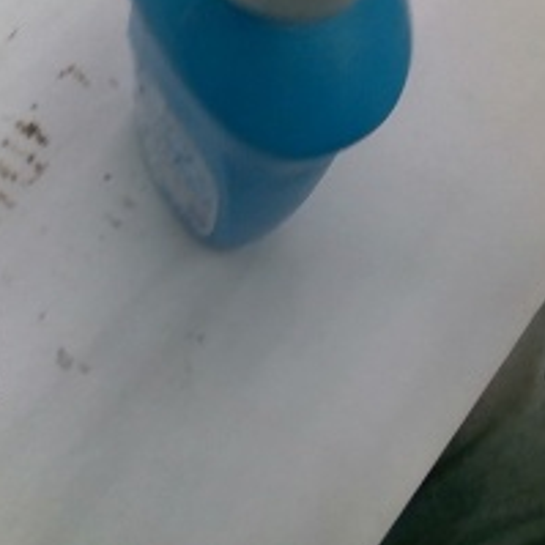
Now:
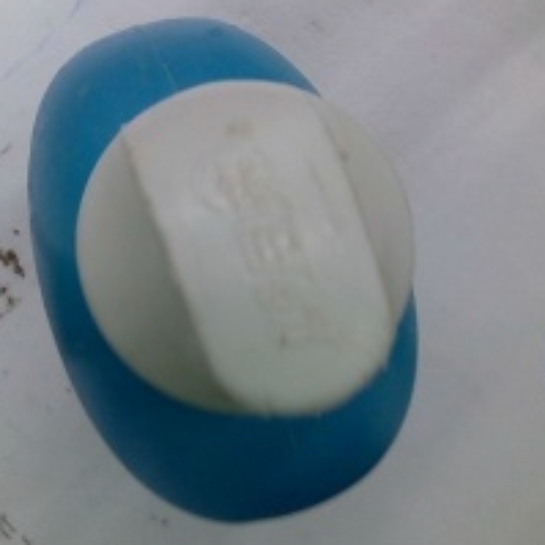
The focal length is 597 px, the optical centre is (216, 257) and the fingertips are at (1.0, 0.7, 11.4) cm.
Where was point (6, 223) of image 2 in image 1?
[25, 99]
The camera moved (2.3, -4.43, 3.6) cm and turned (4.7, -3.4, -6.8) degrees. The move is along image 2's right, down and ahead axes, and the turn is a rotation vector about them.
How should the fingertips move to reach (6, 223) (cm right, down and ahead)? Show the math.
Same point in image 1: (25, 99)
Lens distortion: small
Corrected for the turn = (25, 99) rotated by (-4.7, 3.4, 6.8) degrees = (83, 134)
Parallax in y = 134 - 223 = -89 px
Pixels from centre = 134 - 257 = -123 px
Depth = (focal length * move down - pixels from centre * move ahead) / parallax = (597 * (-4.43) - (-123) * 3.6) / (-89) = (-2644.71 - (-442.8)) / (-89) = -2201.91 / (-89) = 24.7 cm
Right of the camera = (x - centre x) * depth / focal length = (6 - 216) * 24.7 / 597 = -8.7 cm
Down from the camera = (y - centre y) * depth / focal length = (223 - 257) * 24.7 / 597 = -1.4 cm
From the fingertips = (right, down, depth) - fingertips = (-8.7, -1.4, 24.7) - (1.0, 0.7, 11.4) = (-9.7, -2.1, 13.3) cm
Between the fingers? no
